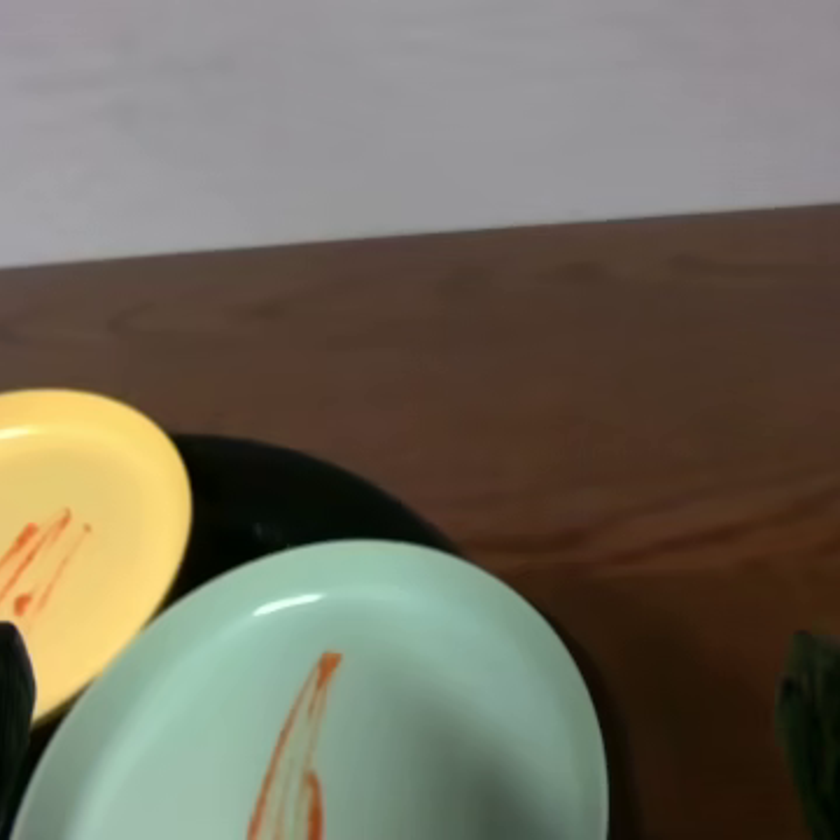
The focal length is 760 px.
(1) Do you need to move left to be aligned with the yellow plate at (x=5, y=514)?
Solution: Yep
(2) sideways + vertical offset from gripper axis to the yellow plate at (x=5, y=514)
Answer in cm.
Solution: 18.5 centimeters left, 11.8 centimeters down
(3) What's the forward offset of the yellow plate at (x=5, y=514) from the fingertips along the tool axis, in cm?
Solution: Approximately 23.1 centimeters
